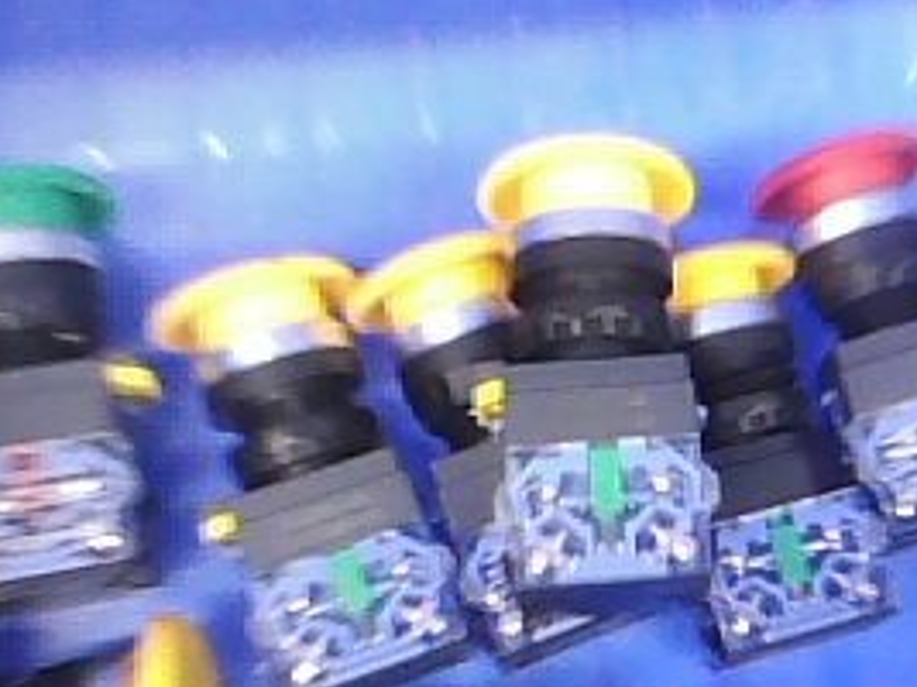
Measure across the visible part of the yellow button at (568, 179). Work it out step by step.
Actual span ~ 3.6 cm
Edge pixels: (482, 181), (691, 177)
Span in the image = sqrt((691 - 482)**2 + (181 - 177)**2) = 209 px
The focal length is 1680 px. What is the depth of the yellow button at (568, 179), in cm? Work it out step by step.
Distance from the camera = focal length * actual span / span in the image = 1680 * 3.6 / 209 = 28.9 cm
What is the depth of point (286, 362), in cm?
30.1
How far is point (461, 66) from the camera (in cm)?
35.2
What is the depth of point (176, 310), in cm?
30.2
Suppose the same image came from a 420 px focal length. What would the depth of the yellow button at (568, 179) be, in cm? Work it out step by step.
Distance from the camera = focal length * actual span / span in the image = 420 * 3.6 / 209 = 7.2 cm
